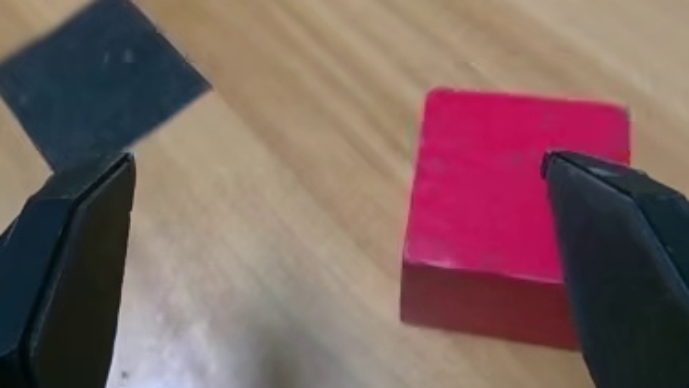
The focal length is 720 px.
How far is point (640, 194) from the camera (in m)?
0.10
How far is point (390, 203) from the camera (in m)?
0.18
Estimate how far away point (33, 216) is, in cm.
9.5
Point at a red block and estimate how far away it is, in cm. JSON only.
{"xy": [484, 274], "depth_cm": 12.4}
